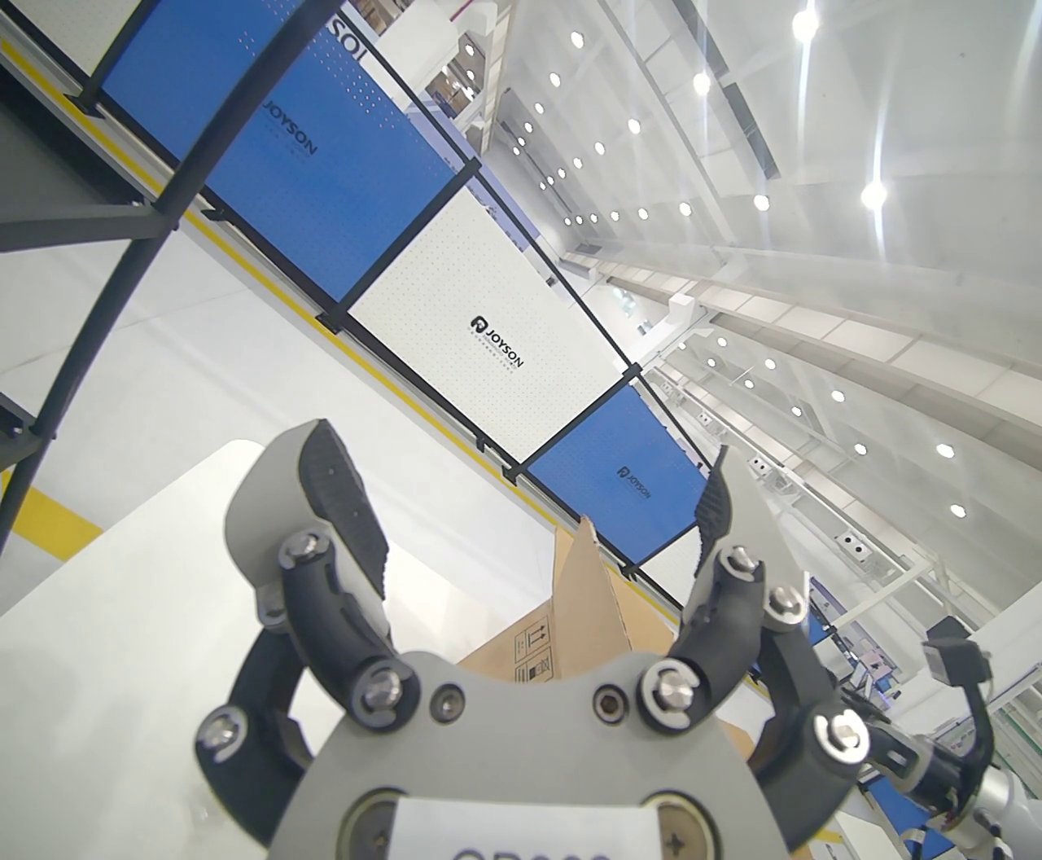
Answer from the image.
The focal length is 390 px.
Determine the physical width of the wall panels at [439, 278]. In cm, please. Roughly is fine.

91 cm

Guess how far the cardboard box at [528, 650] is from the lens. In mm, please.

397 mm

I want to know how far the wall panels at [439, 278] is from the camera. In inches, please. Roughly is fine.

82 in

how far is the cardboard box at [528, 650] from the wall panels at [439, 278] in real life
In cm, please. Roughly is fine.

206 cm

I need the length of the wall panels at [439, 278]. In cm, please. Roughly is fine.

142 cm

